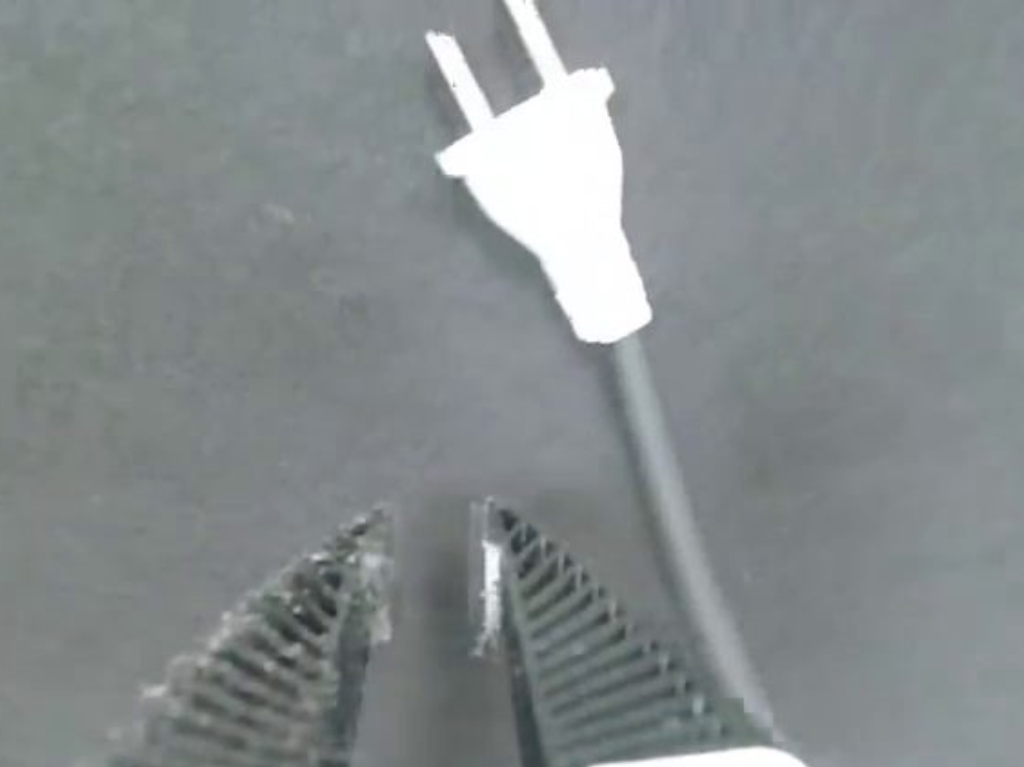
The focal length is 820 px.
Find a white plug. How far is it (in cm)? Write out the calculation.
Position in the image: (541, 164)
Edges: (468, 187), (620, 161)
Span in pixels = √((620 - 468)² + (187 - 161)²) = 154 px
Real span ≈ 2.4 cm
Depth = focal length × real span / span in pixels = 820 × 2.4 / 154 = 12.8 cm
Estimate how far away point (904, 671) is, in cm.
17.8
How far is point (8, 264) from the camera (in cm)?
12.2
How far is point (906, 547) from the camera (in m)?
0.17
